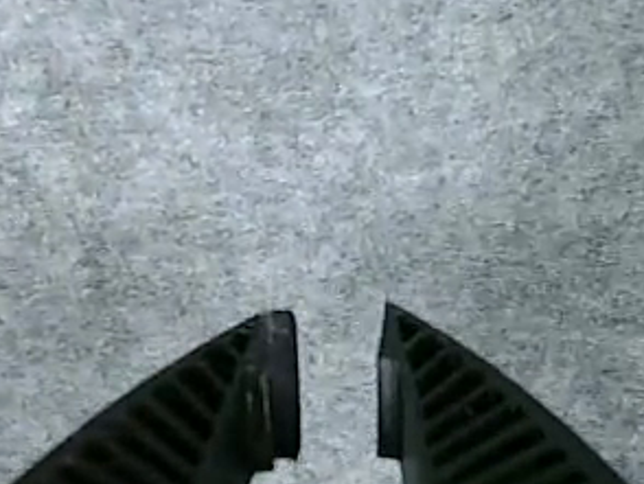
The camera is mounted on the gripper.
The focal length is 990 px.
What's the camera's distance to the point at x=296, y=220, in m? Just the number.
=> 0.201
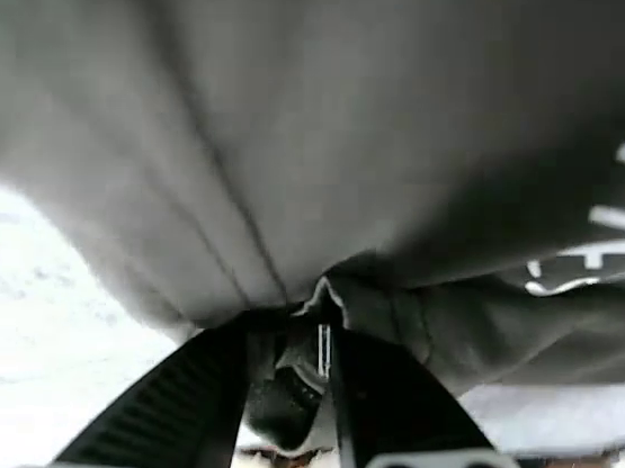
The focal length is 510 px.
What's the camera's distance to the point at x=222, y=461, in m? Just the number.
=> 0.101
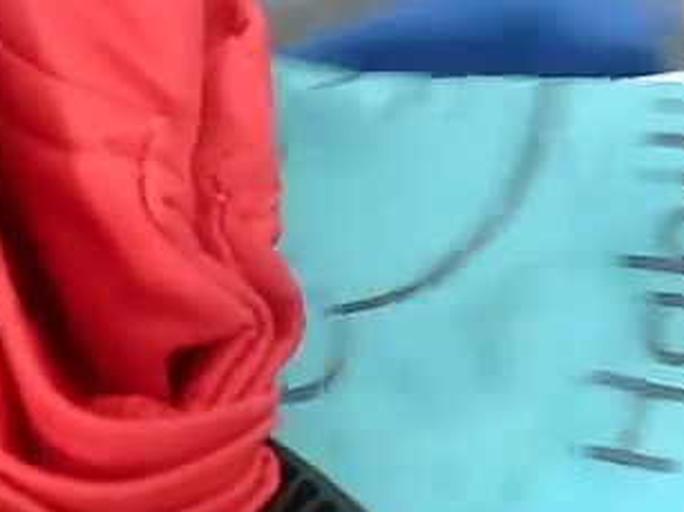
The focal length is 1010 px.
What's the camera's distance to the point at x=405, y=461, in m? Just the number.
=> 0.210
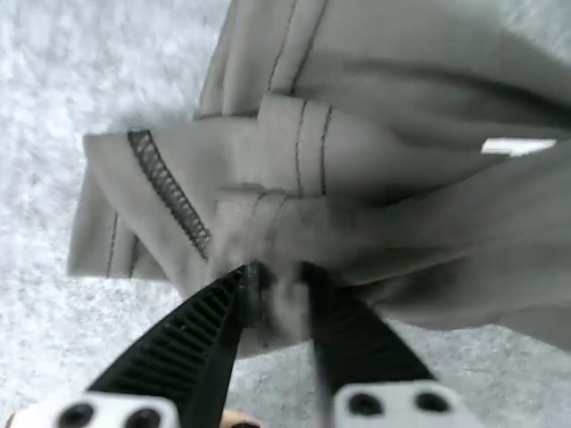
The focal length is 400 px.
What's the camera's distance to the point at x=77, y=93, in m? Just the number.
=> 0.118
